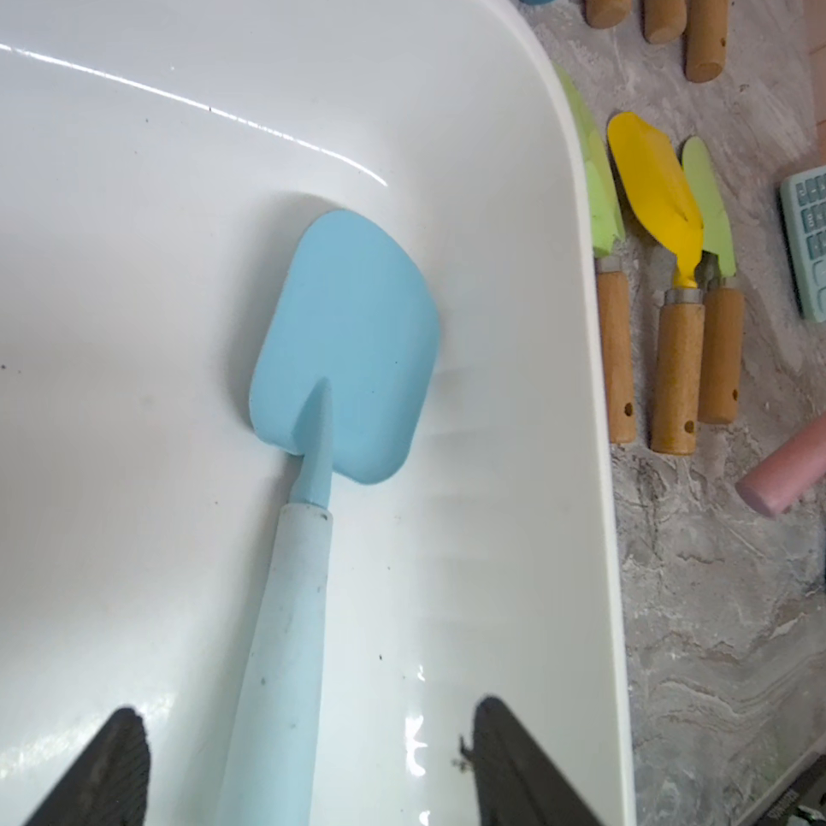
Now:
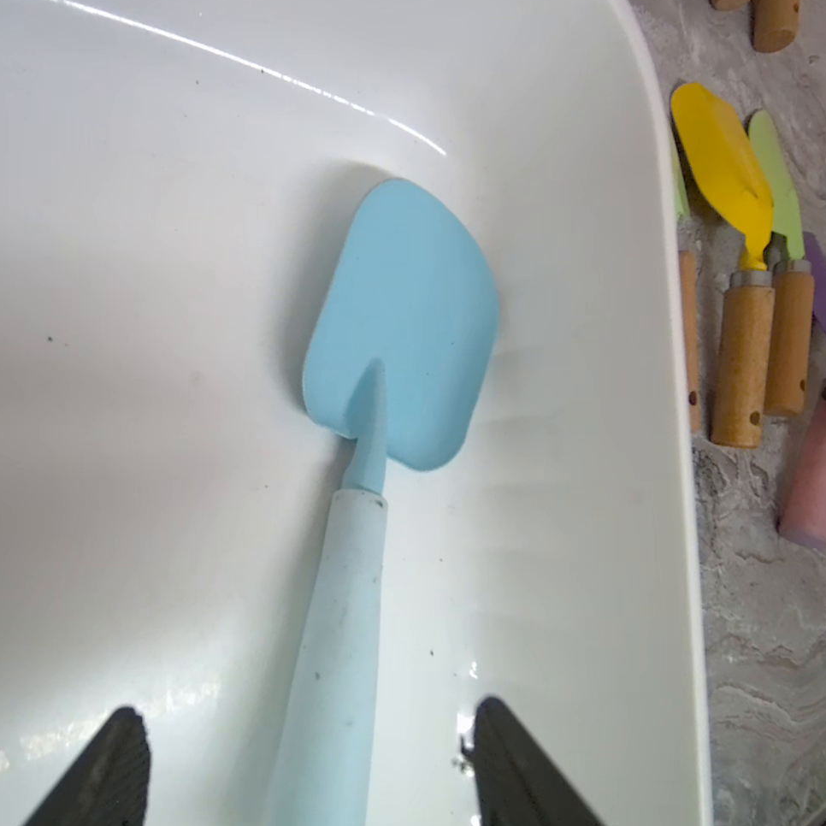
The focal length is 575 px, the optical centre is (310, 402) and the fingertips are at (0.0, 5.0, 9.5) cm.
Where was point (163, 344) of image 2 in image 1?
[114, 368]
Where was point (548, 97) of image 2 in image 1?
[477, 135]
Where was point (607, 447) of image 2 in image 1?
[536, 459]
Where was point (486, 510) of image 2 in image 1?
[430, 519]
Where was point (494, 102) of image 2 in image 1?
[427, 138]
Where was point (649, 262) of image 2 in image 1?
[568, 285]
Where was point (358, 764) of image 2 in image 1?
[303, 764]
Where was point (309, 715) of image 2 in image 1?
[255, 718]
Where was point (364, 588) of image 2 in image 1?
[309, 597]
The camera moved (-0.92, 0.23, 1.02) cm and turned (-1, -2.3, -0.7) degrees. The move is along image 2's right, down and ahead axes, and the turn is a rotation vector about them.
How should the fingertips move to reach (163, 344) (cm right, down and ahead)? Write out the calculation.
Same point in image 1: (114, 368)
Lens distortion: small
Corrected for the turn = (114, 368) rotated by (1, 2.3, 0.7) degrees = (140, 356)
Shift in x = 140 - 163 = -23 px
Pixels from centre = 140 - 310 = -170 px
Depth = (focal length * move right - pixels from centre * move ahead) / shift = (575 * (-0.92) - (-170) * 1.02) / (-23) = (-529 - (-173.4)) / (-23) = -355.6 / (-23) = 15.5 cm
Right of the camera = (x - centre x) * depth / focal length = (163 - 310) * 15.5 / 575 = -4.0 cm
Down from the camera = (y - centre y) * depth / focal length = (344 - 402) * 15.5 / 575 = -1.6 cm
Offset = (right, down, depth) - fingertips = (-4.0, -1.6, 15.5) - (0.0, 5.0, 9.5) = (-4.0, -6.6, 6.0) cm
Would the fingertips close on that exact spot? no
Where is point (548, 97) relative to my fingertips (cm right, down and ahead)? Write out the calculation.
Same point in image 1: (477, 135)
Lens distortion: small
Corrected for the turn = (477, 135) rotated by (1, 2.3, 0.7) degrees = (507, 121)
Shift in x = 507 - 548 = -41 px
Pixels from centre = 507 - 310 = 197 px
Depth = (focal length * move right - pixels from centre * move ahead) / shift = (575 * (-0.92) - 197 * 1.02) / (-41) = (-529 - 200.94) / (-41) = -729.94 / (-41) = 17.8 cm
Right of the camera ≈ 7.4 cm
Down from the camera ≈ -8.8 cm
Offset = (right, down, depth) - fingertips = (7.4, -8.8, 17.8) - (0.0, 5.0, 9.5) = (7.4, -13.8, 8.3) cm
Would the fingertips close on that exact spot? no
